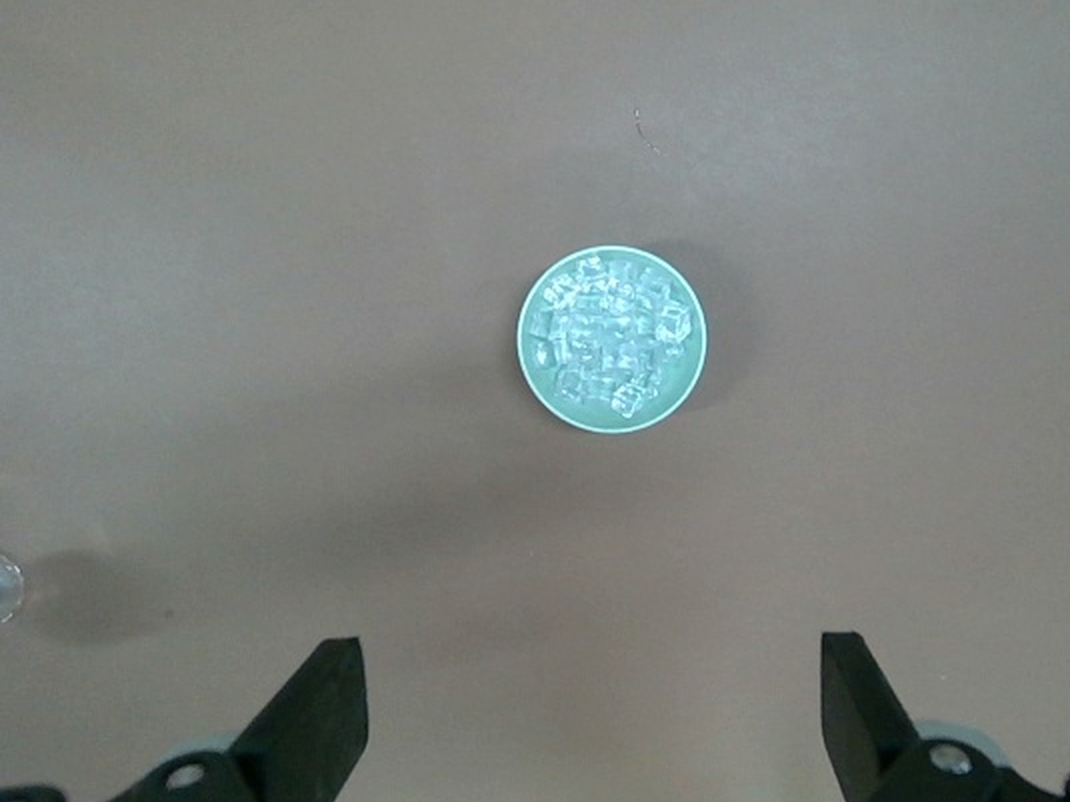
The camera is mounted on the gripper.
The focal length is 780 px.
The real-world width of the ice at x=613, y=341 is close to 11 cm.
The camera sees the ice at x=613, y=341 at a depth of 57 cm.
